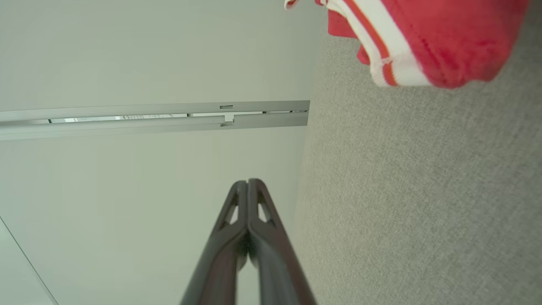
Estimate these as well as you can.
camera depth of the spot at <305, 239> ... 42.6 cm
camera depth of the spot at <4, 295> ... 93.3 cm
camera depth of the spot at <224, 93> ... 72.3 cm
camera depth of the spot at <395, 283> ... 20.7 cm
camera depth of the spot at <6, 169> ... 70.6 cm
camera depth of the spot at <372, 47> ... 13.3 cm
